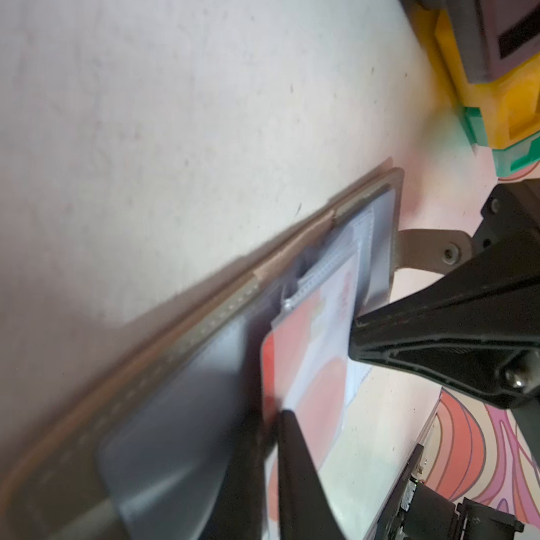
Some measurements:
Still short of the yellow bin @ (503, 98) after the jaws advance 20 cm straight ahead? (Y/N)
N.
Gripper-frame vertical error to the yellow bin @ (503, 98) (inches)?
Up by 2.9 in.
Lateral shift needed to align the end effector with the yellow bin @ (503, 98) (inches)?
Right by 4.2 in.
